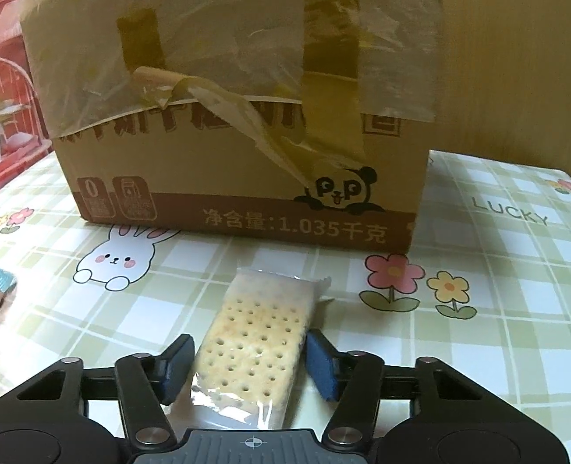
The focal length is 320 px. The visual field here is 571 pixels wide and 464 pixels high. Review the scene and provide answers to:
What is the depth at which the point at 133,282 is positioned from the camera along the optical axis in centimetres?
21.5

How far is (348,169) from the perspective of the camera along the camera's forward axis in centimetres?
19.7

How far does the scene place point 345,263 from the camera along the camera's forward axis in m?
0.224

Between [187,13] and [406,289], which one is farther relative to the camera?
[406,289]

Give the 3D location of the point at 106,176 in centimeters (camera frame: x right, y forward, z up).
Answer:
(-14.3, 23.6, 4.8)

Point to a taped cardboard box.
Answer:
[243,132]

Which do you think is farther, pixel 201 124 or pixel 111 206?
pixel 111 206

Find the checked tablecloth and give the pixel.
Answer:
[506,308]

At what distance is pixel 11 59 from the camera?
22.59 inches

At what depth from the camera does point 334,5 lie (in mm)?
139

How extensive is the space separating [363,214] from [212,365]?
13.9 cm

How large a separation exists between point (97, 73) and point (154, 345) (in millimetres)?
185

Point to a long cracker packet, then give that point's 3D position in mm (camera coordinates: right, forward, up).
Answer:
[256,343], at (-11, 127, -45)

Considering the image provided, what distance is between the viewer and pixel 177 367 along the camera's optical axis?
0.342ft

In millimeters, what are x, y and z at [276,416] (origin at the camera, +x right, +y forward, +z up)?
(-2, 108, -68)

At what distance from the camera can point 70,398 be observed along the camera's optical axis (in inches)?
2.27

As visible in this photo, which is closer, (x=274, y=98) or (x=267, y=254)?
(x=274, y=98)

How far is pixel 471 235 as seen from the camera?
245mm

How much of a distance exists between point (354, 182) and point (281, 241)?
0.075 metres

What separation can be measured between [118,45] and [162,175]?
0.333 feet
